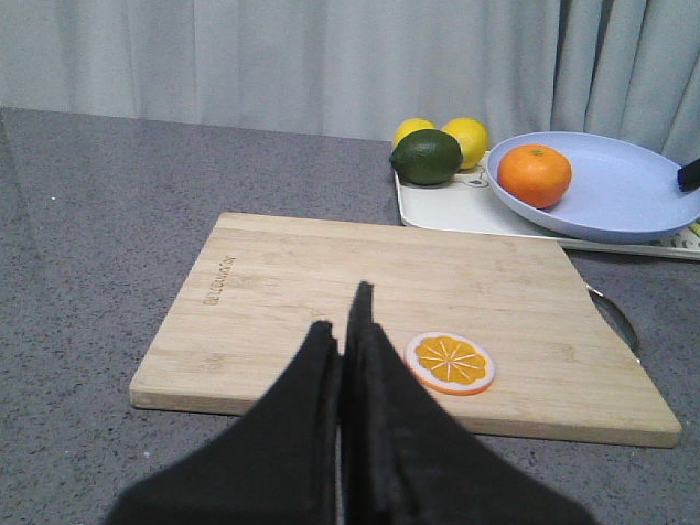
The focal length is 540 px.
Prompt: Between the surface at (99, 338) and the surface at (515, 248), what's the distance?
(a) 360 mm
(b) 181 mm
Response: a

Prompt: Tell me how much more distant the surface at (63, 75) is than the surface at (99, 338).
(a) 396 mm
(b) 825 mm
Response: a

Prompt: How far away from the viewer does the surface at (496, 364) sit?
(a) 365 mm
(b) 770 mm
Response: a

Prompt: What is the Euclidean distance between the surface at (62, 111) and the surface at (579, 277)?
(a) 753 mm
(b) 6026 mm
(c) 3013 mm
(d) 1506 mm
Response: a

